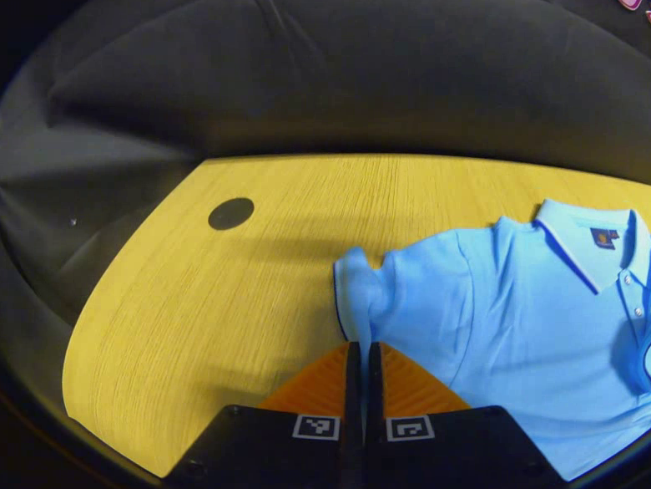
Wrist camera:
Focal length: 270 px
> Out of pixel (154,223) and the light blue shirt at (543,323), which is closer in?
the light blue shirt at (543,323)
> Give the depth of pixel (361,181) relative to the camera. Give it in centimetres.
approx. 26.8 cm
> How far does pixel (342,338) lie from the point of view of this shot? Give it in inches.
approx. 6.3 in
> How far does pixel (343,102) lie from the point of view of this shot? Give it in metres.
approx. 0.237 m
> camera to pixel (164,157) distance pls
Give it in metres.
approx. 0.341 m
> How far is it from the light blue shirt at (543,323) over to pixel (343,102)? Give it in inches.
approx. 11.4 in
